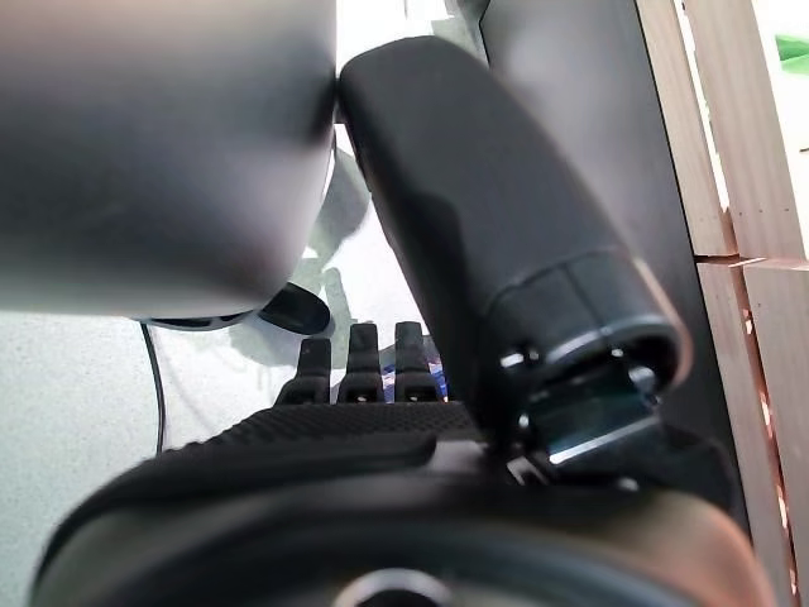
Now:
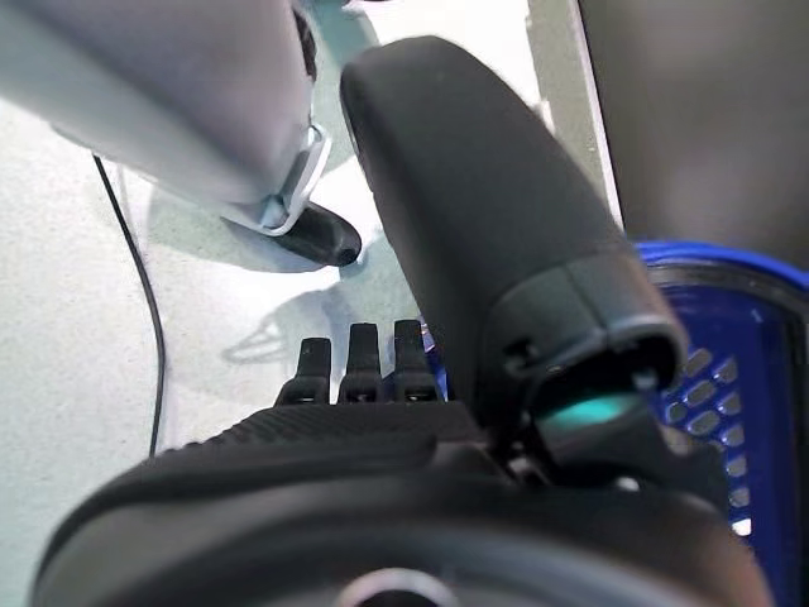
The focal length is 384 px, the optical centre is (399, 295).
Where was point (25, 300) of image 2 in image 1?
[51, 382]
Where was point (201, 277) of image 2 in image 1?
[198, 356]
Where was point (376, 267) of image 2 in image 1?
[342, 340]
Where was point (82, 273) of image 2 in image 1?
[99, 358]
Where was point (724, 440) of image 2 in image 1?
hidden
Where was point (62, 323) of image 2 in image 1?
[82, 400]
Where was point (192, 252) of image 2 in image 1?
[190, 336]
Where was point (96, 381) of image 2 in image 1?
[110, 446]
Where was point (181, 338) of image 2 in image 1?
[181, 407]
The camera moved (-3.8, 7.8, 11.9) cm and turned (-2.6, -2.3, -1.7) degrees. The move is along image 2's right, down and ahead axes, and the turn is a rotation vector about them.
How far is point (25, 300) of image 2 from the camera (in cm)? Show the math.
Same point in image 1: (51, 382)
Lens distortion: small
Without the rotation = (51, 382) rotated by (2.6, 2.3, 1.7) degrees = (79, 352)
Parallax in x = 79 - 25 = 54 px
Pixels from centre = 79 - 399 = -320 px
Depth = (focal length * move right - pixels from centre * move ahead) / parallax = (384 * (-3.8) - (-320) * 11.9) / 54 = (-1459.2 - (-3808)) / 54 = 2348.8 / 54 = 43.5 cm
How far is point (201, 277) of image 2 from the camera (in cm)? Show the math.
Same point in image 1: (198, 356)
Lens distortion: small
Without the rotation = (198, 356) rotated by (2.6, 2.3, 1.7) degrees = (217, 332)
Parallax in y = 332 - 277 = 55 px
Pixels from centre = 332 - 295 = 37 px
Depth = (focal length * move down - pixels from centre * move ahead) / parallax = (384 * 7.8 - 37 * 11.9) / 55 = (2995.2 - 440.3) / 55 = 2554.9 / 55 = 46.5 cm
